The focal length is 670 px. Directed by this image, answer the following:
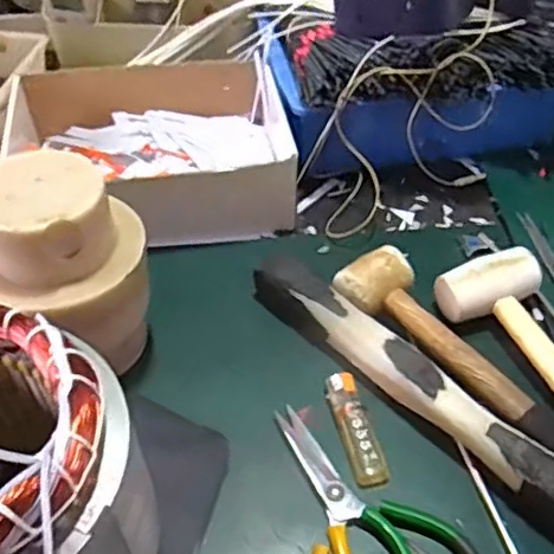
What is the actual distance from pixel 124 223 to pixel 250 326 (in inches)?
5.33

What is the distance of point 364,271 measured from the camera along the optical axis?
1.730 ft

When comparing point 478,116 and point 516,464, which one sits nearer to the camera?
point 516,464

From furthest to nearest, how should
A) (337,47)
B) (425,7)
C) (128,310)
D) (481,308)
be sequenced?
1. (337,47)
2. (425,7)
3. (481,308)
4. (128,310)

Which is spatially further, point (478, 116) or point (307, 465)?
point (478, 116)

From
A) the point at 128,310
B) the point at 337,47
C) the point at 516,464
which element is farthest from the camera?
the point at 337,47

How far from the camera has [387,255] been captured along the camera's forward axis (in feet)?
1.755

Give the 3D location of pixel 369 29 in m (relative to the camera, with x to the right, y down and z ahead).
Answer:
(0.085, -0.225, 0.619)

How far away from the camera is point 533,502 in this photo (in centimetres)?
41.2

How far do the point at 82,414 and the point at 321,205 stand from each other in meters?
0.407

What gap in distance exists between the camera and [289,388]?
0.489 meters

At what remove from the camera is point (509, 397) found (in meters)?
0.462

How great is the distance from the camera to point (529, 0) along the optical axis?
0.668 m

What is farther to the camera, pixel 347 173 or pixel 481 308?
pixel 347 173

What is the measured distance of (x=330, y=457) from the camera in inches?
17.75

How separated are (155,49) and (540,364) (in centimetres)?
53.7

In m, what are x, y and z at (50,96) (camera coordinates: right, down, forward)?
(-0.218, -0.174, 0.684)

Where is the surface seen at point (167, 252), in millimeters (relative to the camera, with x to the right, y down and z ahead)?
(-95, -21, 600)

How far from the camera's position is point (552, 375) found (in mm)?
474

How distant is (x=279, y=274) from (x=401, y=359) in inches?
4.90

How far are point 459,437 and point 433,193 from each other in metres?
0.300

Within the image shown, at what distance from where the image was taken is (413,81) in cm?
59.1

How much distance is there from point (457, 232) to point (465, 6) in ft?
0.673
